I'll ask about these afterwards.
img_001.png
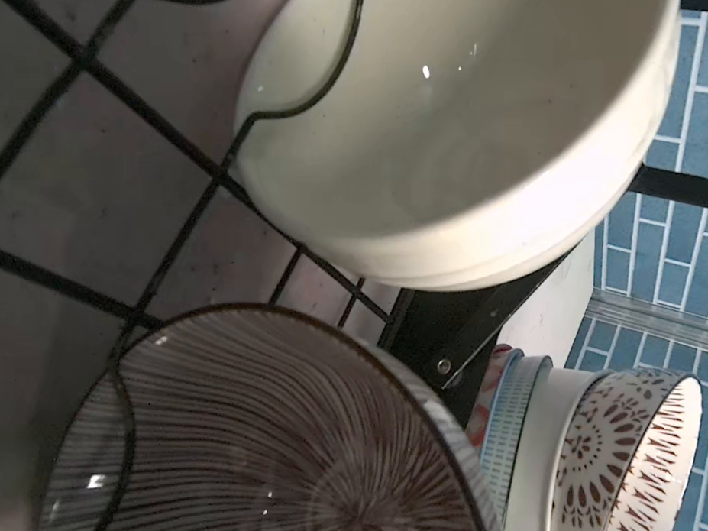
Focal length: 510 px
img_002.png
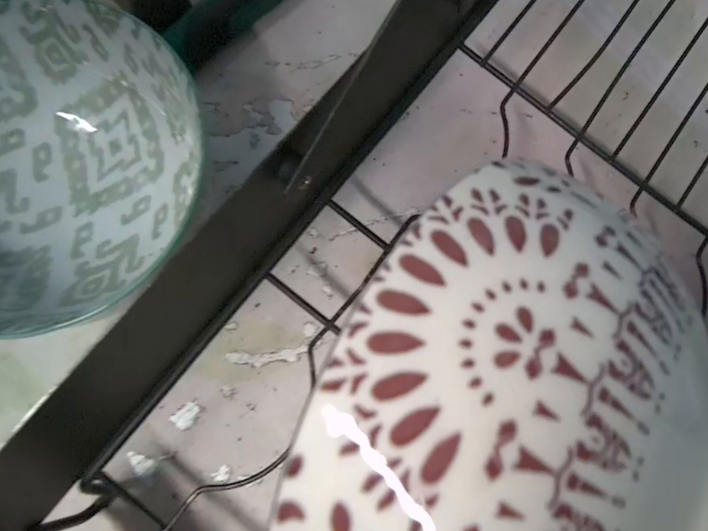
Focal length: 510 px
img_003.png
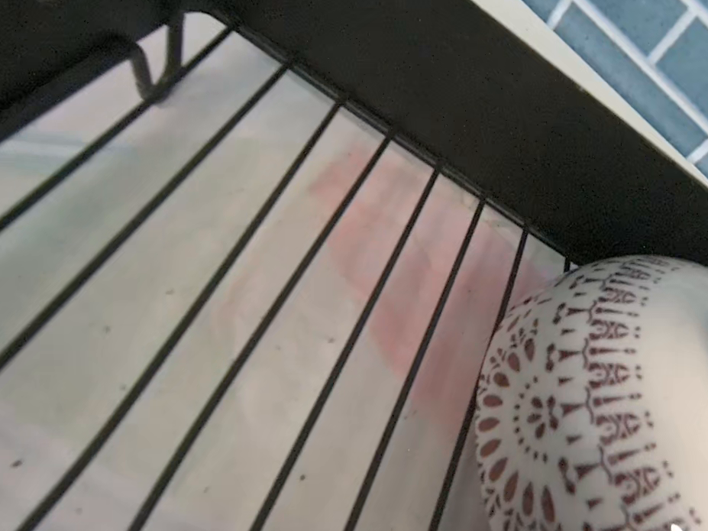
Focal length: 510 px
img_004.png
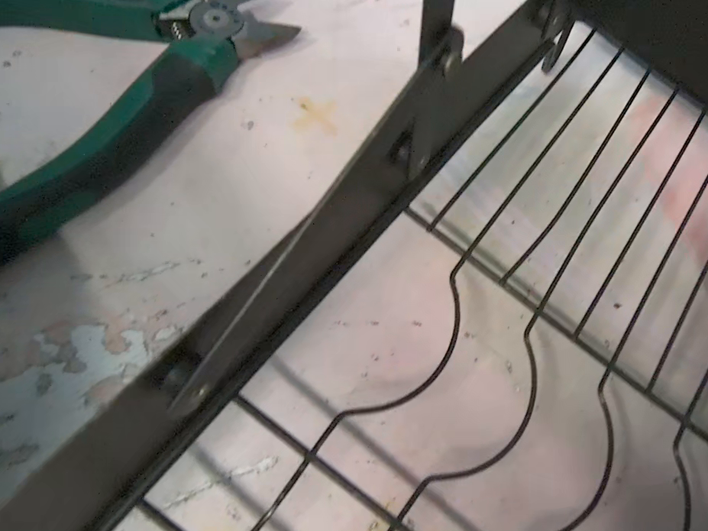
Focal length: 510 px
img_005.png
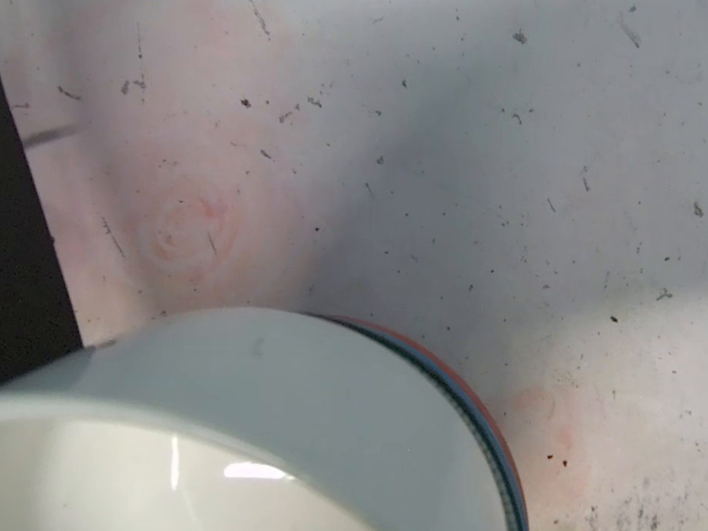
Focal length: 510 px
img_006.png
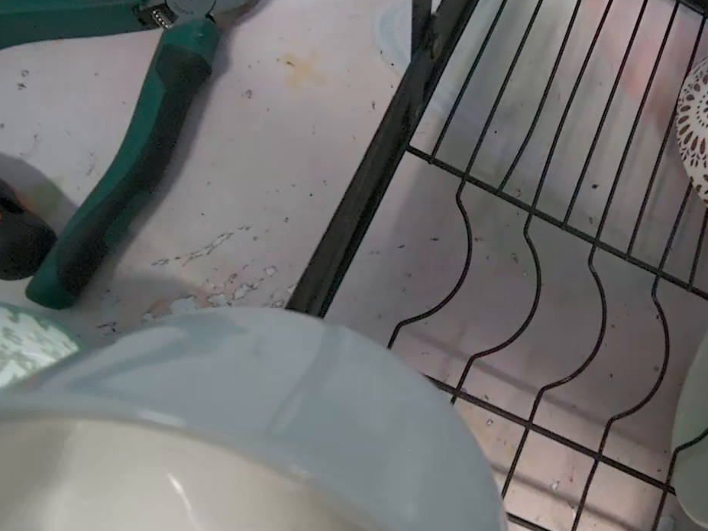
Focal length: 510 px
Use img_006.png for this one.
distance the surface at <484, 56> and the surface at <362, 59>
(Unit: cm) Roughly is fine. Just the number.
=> 7
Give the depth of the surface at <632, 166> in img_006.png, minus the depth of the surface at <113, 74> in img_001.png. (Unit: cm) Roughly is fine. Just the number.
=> 12
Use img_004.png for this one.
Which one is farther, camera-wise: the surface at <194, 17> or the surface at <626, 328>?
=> surface at <194, 17>
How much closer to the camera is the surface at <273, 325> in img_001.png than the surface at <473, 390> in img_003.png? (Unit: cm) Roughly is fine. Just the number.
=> 4
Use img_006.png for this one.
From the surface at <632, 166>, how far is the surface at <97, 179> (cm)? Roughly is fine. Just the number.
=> 27
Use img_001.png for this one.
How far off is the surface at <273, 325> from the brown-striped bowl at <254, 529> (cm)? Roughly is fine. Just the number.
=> 6
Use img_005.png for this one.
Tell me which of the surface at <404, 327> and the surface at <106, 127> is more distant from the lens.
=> surface at <106, 127>
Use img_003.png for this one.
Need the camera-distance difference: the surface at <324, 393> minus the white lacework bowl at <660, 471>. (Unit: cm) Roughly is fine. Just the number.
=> 6
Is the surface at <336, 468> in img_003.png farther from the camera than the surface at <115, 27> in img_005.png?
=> no
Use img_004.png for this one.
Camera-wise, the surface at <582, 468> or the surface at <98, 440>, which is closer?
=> surface at <98, 440>
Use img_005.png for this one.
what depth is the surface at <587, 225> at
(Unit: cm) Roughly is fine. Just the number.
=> 18
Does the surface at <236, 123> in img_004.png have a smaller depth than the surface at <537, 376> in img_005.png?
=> no
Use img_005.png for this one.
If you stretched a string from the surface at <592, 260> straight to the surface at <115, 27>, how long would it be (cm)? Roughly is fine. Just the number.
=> 20
